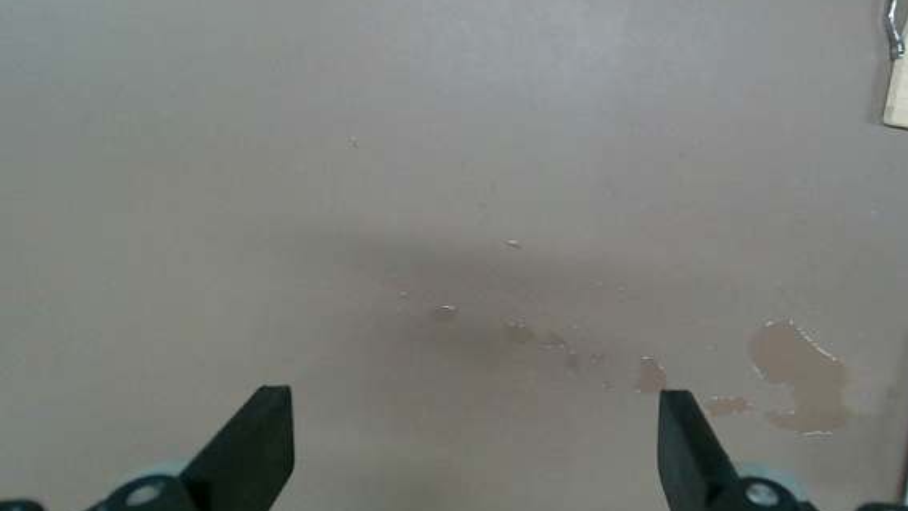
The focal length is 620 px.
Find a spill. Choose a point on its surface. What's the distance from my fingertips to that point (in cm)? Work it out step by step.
Where the fingertips would meet: at (478, 403), depth ≈ 16.4 cm
Spill: at (788, 358), depth ≈ 59.0 cm
Ahead = object depth − fingertip depth = 59.0 − 16.4 = 42.6 cm
Right of the fingertips ≈ 27.0 cm
Down from the fingertips ≈ 11.9 cm
Straight-line distance = √(ahead² + right² + down²) = √(42.6² + 27.0² + 11.9²) = 51.8 cm
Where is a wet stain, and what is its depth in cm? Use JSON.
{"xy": [721, 406], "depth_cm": 59.5}
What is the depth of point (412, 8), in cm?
57.6
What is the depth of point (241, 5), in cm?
58.0
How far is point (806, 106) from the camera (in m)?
0.572
